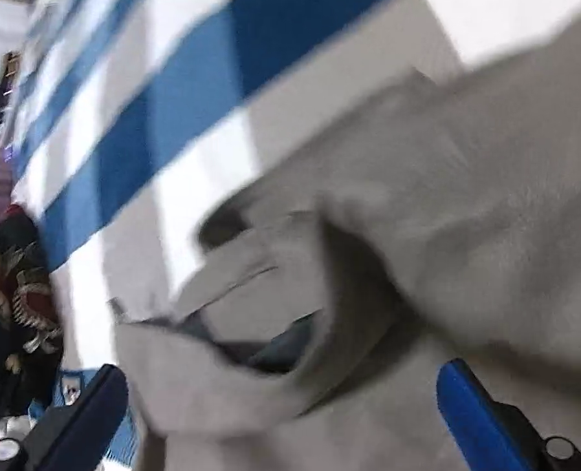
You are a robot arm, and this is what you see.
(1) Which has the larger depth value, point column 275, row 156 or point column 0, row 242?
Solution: Point column 0, row 242.
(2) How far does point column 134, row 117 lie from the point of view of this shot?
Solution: 421 mm.
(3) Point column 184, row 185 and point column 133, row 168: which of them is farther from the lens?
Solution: Point column 133, row 168.
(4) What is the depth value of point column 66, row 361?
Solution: 545 mm.
